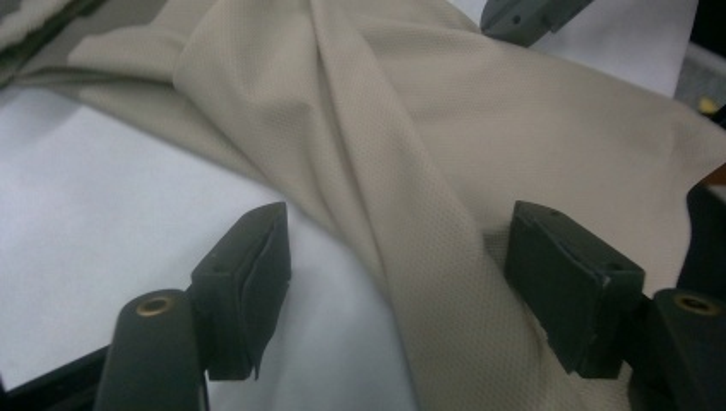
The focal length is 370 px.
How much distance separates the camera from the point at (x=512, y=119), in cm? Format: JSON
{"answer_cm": 13.4}
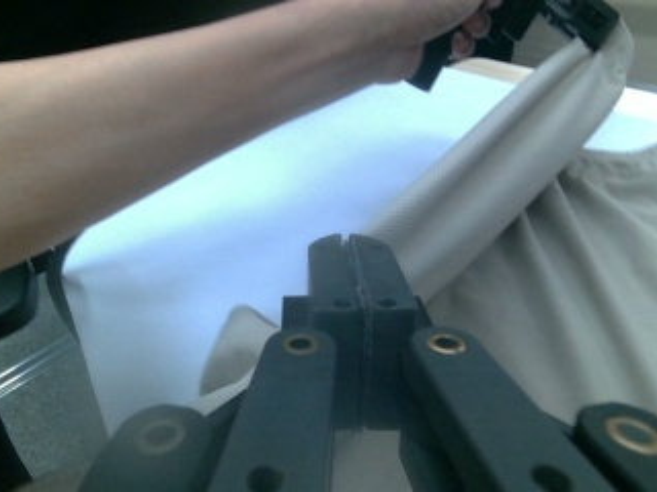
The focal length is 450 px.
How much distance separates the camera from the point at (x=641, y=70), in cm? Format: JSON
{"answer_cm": 133.9}
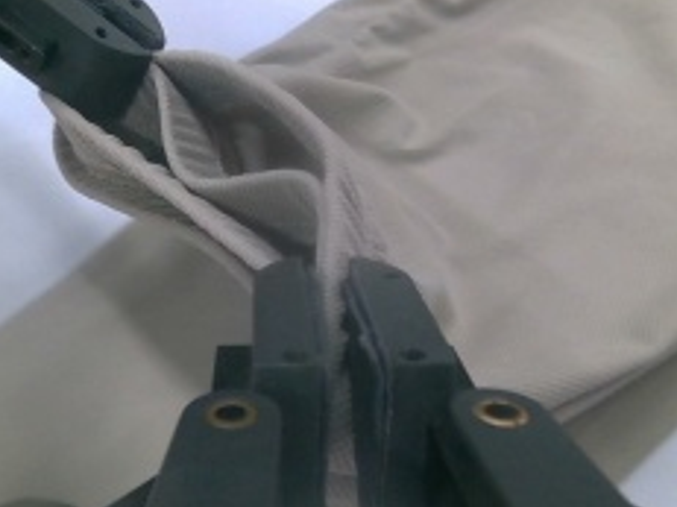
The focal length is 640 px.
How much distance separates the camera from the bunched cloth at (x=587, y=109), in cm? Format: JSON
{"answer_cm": 22.2}
